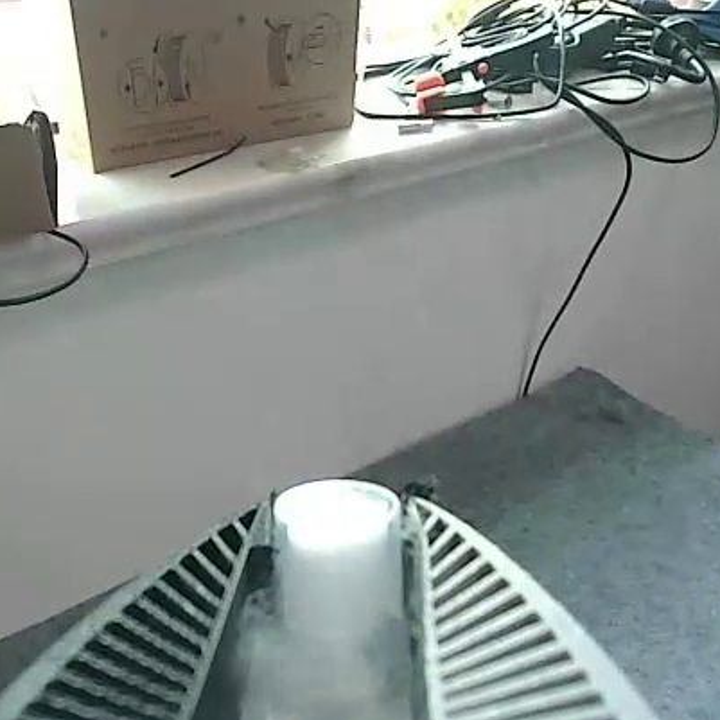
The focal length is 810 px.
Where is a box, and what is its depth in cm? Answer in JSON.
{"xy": [175, 63], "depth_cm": 47.9}
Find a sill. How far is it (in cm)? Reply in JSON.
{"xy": [126, 212], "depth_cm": 43.4}
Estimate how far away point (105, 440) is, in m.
0.501
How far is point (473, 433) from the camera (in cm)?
69.7
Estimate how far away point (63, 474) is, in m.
0.493
